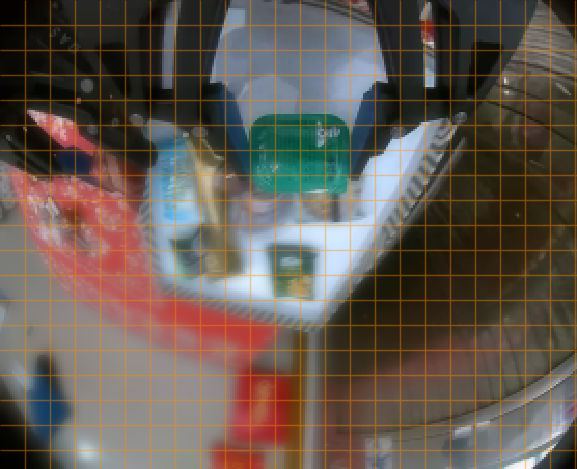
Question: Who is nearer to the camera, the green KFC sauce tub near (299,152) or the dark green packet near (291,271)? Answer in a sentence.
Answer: Between the green KFC sauce tub near (299,152) and the dark green packet near (291,271), the one closer to the camera is the green KFC sauce tub.

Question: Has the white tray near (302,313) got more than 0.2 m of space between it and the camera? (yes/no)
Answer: yes

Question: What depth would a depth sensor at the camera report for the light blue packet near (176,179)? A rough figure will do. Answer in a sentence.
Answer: The light blue packet near (176,179) sits 0.17 m from the camera.

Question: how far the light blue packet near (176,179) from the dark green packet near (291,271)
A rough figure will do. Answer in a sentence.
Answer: The distance separating the light blue packet near (176,179) and the dark green packet near (291,271) is roughly 0.15 m.

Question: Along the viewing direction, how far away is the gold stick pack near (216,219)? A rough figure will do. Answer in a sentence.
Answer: Seen from the camera, the gold stick pack near (216,219) lies at a depth of 0.17 m.

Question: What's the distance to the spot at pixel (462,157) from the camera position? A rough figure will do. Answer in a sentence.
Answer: The camera is separated from the spot at pixel (462,157) by 0.33 m.

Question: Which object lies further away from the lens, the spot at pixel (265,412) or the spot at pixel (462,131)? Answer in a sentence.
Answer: Looking at the spot at pixel (265,412) and the spot at pixel (462,131), the one further back is the spot at pixel (265,412).

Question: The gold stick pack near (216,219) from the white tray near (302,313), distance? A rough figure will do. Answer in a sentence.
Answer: A string stretched from the gold stick pack near (216,219) to the white tray near (302,313) would measure 0.19 m.

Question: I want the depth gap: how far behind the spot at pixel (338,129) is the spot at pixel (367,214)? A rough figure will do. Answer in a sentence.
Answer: Subtracting the depth of the spot at pixel (338,129) from that of the spot at pixel (367,214) gives 0.10 m.

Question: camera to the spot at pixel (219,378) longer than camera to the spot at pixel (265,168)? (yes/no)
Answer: yes

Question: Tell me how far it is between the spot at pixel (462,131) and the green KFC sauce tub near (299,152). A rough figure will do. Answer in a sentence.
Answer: The segment joining the spot at pixel (462,131) and the green KFC sauce tub near (299,152) has a length of 0.44 m.

